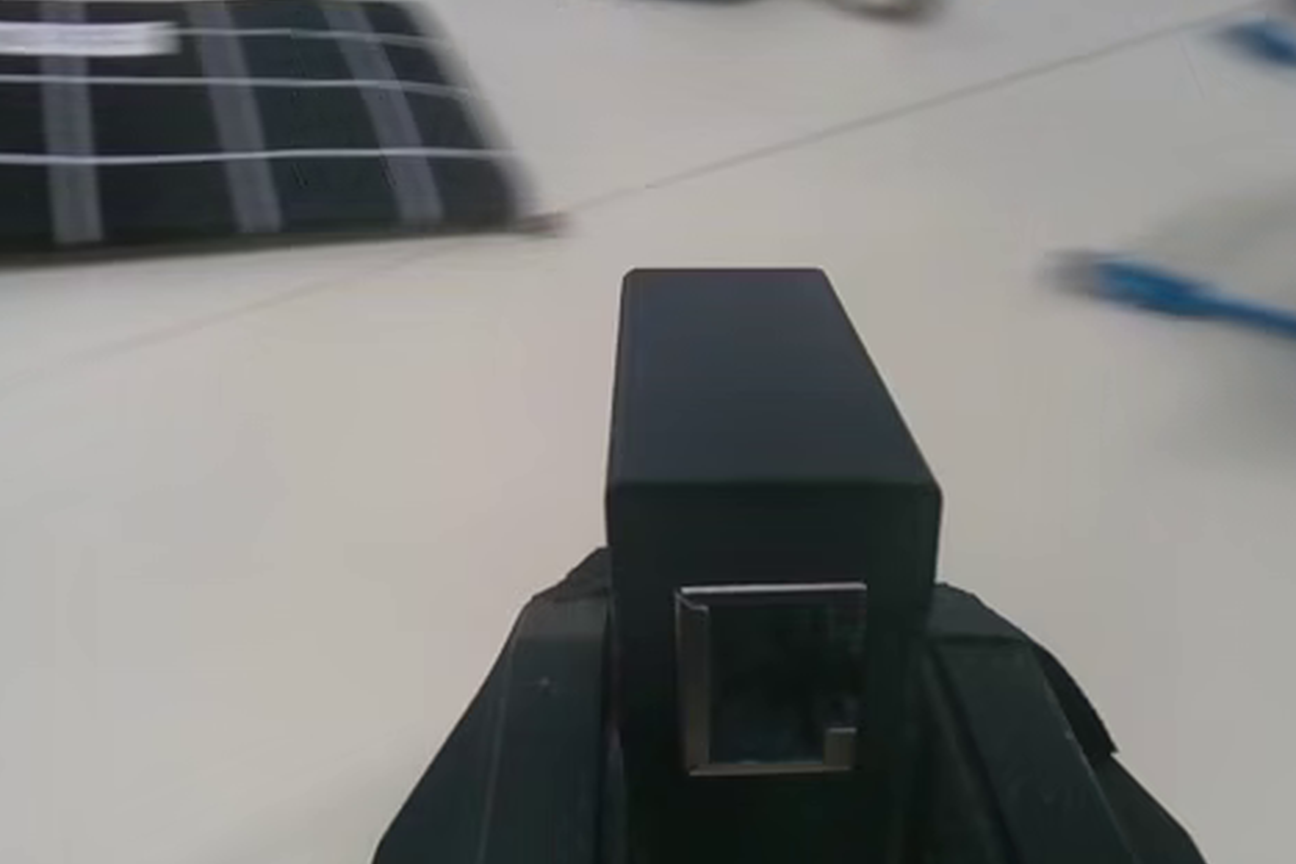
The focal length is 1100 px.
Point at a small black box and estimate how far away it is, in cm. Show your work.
Pixel: (762, 668)
Endpoints: (616, 697), (909, 692)
Size in pixels = sqrt((909 - 616)^2 + (697 - 692)^2) = 293 px
True size ≈ 1.9 cm
Distance from the camera = focal length * true size / size in pixels = 1100 * 1.9 / 293 = 7.1 cm
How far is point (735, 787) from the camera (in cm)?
7.1
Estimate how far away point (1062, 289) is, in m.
0.299
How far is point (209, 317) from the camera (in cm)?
24.9
